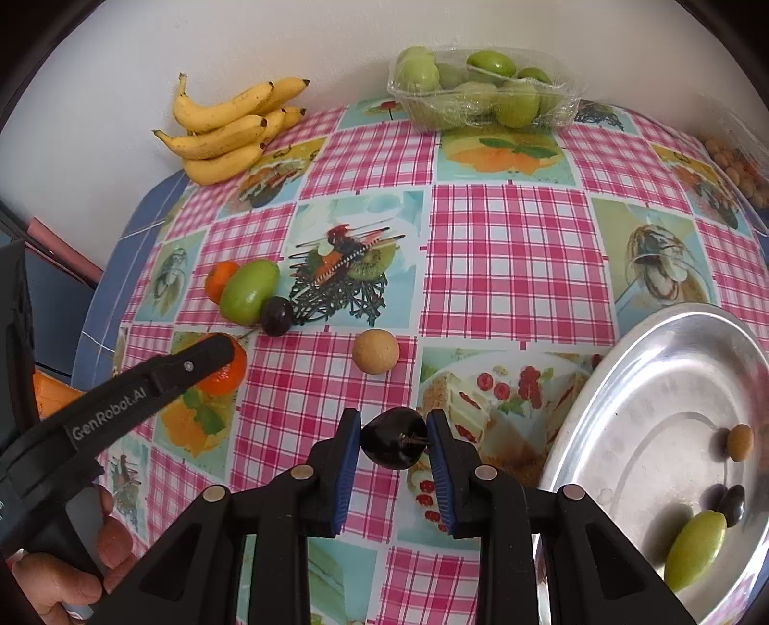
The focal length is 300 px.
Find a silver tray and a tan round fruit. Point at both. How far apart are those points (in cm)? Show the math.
Silver tray: pixel (628, 469), depth ≈ 11.5 cm
Tan round fruit: pixel (375, 348), depth ≈ 15.9 cm
Difference across the image ≈ 16.1 cm
Depth difference = 15.9 - 11.5 = 4.4 cm
Distance = √(difference across the image² + depth difference²) = √(16.1² + 4.4²) = 16.7 cm
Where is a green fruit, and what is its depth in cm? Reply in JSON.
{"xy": [254, 283], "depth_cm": 19.3}
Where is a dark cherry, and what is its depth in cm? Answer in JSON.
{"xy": [393, 439], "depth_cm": 10.9}
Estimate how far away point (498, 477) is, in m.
0.07
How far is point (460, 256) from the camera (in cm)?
18.5
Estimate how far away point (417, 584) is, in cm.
12.6
